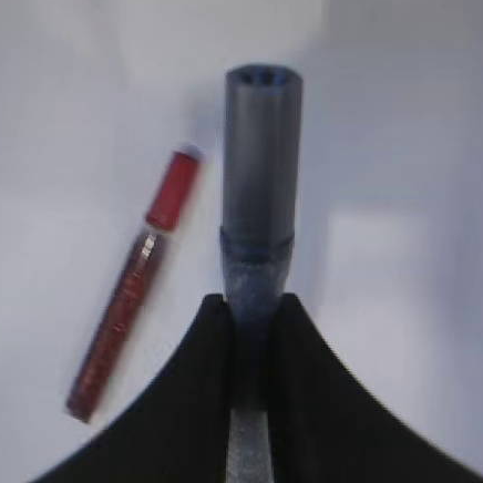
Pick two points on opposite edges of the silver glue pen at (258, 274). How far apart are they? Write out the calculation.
True span ~ 1.2 cm
Edges: (222, 273), (286, 275)
Span in pixels = sqrt((286 - 222)**2 + (275 - 273)**2) = 64 px
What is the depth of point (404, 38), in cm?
21.6
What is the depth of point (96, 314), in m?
0.26
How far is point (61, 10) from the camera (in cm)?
24.8
